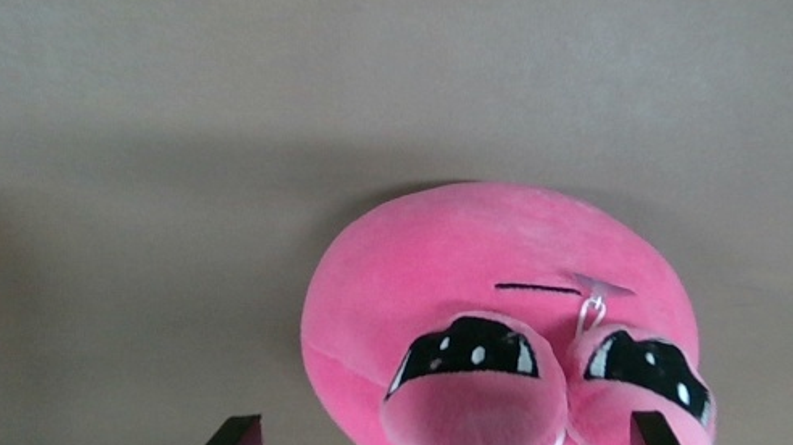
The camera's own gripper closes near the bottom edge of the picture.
**How far is the fingertip position from the toy at pixel [485, 276] (inches)? Number only.**
3.2

